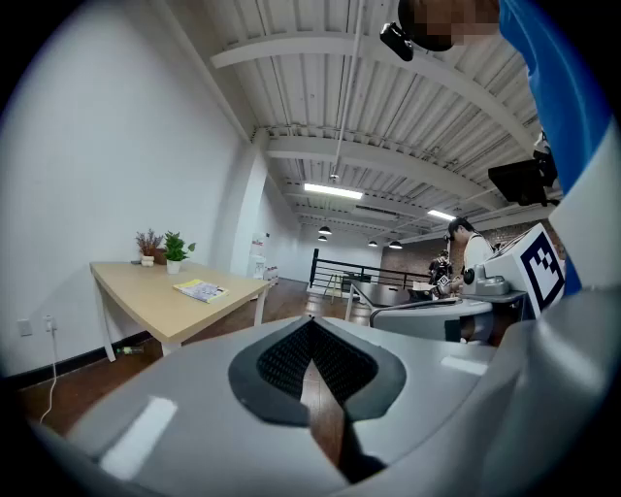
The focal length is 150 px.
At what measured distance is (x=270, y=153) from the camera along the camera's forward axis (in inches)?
91.04

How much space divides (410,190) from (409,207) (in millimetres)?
887

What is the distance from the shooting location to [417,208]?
379.7 centimetres

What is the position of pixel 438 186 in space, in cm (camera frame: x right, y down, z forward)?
(234.4, -104.4, 203.6)

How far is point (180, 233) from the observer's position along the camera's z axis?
4.054ft

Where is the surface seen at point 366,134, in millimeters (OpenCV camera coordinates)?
(907, -1733, 1896)

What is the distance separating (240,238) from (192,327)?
1.807 metres

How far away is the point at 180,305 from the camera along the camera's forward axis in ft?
1.567

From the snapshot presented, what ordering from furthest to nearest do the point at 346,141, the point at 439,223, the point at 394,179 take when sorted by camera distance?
the point at 439,223 > the point at 394,179 > the point at 346,141

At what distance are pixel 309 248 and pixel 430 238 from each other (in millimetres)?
4433

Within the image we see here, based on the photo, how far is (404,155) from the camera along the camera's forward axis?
2.030 meters

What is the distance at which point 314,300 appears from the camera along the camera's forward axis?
11.018 ft

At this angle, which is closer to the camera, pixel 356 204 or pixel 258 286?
pixel 258 286

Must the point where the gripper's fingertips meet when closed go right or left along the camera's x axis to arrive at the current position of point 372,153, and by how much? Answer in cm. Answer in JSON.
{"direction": "right", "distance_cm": 103.8}

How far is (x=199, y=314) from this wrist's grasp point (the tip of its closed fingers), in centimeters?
60.0

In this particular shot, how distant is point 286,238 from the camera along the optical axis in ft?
16.952

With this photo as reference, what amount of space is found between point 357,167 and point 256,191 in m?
2.136

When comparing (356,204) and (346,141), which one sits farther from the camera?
(356,204)

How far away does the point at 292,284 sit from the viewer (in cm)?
461.8

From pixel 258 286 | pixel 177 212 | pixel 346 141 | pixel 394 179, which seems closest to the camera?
pixel 258 286

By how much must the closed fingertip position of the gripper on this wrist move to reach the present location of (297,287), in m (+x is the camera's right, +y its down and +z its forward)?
(-0.350, 1.270, 4.219)

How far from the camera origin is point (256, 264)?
263.9 centimetres

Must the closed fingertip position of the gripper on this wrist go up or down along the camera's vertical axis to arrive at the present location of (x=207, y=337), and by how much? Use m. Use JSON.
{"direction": "down", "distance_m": 0.938}

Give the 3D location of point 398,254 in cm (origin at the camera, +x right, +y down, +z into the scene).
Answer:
(317.4, 37.1, 470.2)

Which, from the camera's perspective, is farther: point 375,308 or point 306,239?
point 306,239

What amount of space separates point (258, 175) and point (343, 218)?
335.4 cm

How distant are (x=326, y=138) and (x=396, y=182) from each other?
199.6 cm
